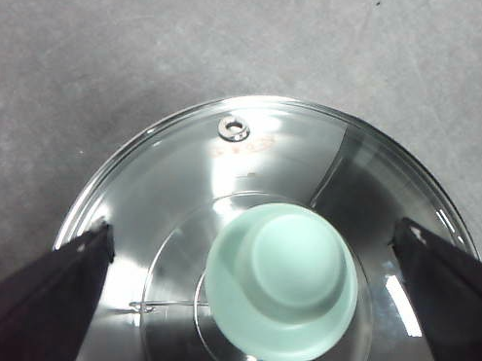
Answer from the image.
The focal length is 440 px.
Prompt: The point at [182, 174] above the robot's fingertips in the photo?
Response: yes

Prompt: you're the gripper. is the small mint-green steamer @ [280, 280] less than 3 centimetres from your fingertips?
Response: yes

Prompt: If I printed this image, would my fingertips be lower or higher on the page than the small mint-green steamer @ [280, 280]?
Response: higher

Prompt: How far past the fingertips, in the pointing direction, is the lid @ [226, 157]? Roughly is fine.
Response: 3 inches

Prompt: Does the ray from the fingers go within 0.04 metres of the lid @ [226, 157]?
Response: yes

